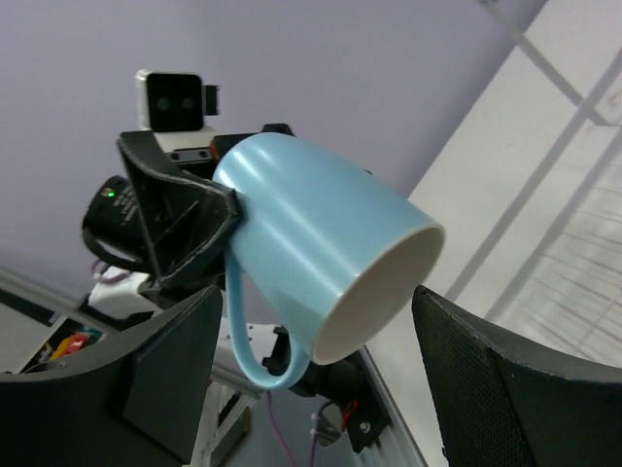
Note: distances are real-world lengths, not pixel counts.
1. How distant is the point at <182, 427> from the point at <422, 181>?
72.0 centimetres
2. Looking at this photo, is the point at <182, 427> farther from the camera than the point at <316, 54>? (Y/N)
N
3. Of the point at <422, 181> and the point at <5, 343>, which one is farther from the camera?
the point at <5, 343>
